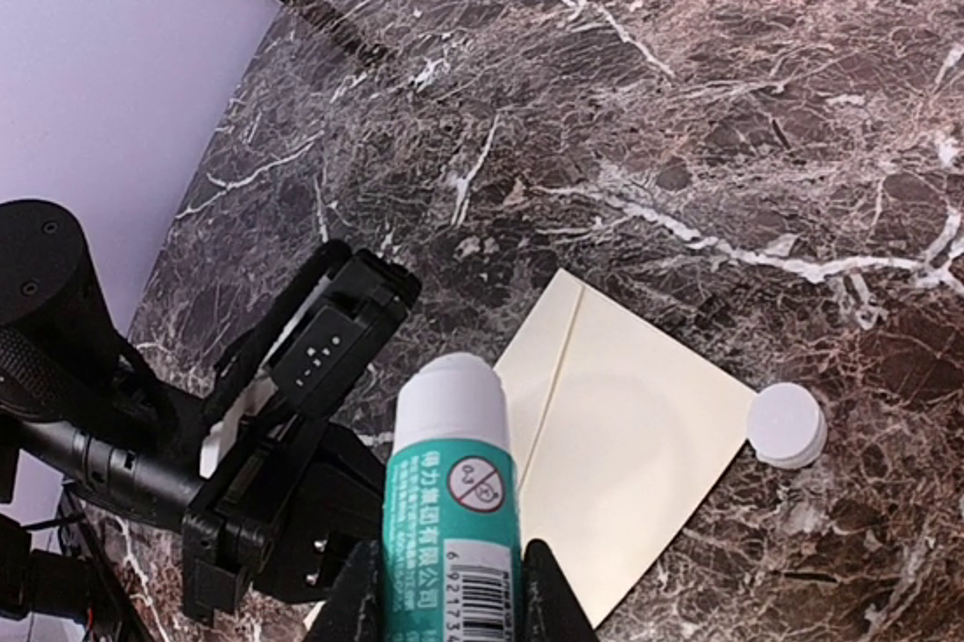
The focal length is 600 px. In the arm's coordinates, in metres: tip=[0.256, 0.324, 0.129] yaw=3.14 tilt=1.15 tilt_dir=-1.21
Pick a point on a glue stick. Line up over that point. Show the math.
Glue stick: at (451, 488)
Spot straight below the gripper: (677, 569)
Offset right in the image ≈ 0.008 m, after correcting for the viewing angle (in raw pixels, the point is left of the landing spot)
Offset up in the image ≈ 0.012 m
Image right, in the arm's axes = (cos(yaw), sin(yaw)) = (cos(3.14), sin(3.14)) = (-1.000, 0.002)
Image up, in the arm's axes = (-sin(yaw), cos(yaw)) = (-0.002, -1.000)
Move = offset right × image right + offset up × image up = 0.008 × (-1.000, 0.002) + 0.012 × (-0.002, -1.000) = (-0.008, -0.012) m
Target = tip + move = (0.256, 0.324) + (-0.008, -0.012) = (0.248, 0.312) m
Distance to move = √((-0.008)² + (-0.012)²) = 0.014 m
Lined up to begin with (within 0.02 m)? 0.014 < 0.02, so yes
